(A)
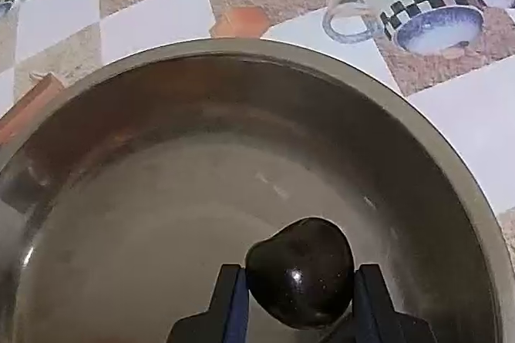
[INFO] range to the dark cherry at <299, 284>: 111 millimeters
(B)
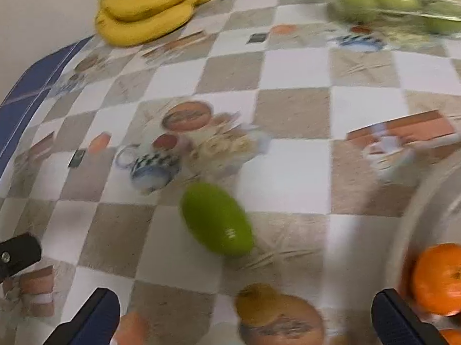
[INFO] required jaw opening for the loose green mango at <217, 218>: 34 millimeters
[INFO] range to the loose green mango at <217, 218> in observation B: 178 millimeters
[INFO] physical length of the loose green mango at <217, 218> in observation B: 56 millimeters
